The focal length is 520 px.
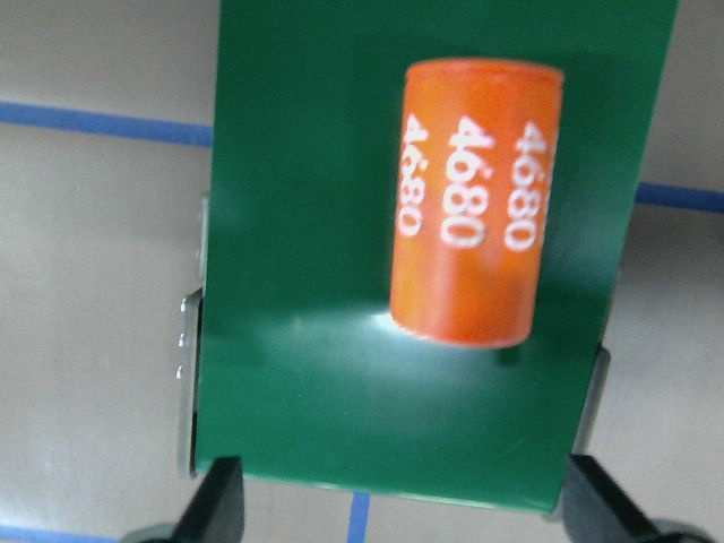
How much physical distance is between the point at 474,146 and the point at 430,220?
0.025m

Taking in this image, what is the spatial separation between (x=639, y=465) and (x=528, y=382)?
0.143 m

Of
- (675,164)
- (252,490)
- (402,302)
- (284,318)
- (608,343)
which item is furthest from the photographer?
(252,490)

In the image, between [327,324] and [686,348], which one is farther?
[686,348]

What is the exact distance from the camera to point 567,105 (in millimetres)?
178

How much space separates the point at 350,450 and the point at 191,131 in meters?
0.165

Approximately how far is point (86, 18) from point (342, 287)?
0.179 m

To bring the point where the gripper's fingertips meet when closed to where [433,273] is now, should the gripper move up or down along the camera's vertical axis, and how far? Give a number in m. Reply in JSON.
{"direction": "up", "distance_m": 0.058}

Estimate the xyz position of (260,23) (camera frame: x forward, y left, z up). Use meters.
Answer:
(0.173, 0.035, 0.082)

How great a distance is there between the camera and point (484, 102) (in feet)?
0.489

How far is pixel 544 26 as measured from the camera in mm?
172

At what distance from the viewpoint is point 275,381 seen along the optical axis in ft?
0.658

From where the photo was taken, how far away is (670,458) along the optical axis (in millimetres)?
289

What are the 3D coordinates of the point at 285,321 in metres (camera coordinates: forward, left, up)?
(0.195, 0.030, -0.019)

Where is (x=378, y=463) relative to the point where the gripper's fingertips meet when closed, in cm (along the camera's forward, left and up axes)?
(4.9, 0.7, -1.9)

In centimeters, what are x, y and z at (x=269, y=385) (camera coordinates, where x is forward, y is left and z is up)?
(20.1, 3.7, -4.4)

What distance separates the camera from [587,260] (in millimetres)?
190

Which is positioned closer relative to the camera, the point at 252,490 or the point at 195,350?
the point at 195,350

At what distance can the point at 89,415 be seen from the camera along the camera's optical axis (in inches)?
11.31

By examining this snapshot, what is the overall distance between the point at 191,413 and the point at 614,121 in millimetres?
188

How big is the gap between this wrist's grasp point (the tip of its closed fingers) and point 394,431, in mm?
45

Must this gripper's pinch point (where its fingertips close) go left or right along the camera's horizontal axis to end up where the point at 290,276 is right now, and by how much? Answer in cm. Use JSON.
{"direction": "left", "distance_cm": 4.0}

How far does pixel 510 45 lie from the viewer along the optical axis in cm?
17.4

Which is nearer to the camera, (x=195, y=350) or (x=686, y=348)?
(x=195, y=350)

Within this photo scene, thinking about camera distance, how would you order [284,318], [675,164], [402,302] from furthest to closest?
[675,164], [284,318], [402,302]

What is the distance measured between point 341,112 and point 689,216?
18.8cm

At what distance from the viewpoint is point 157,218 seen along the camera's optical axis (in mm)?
262
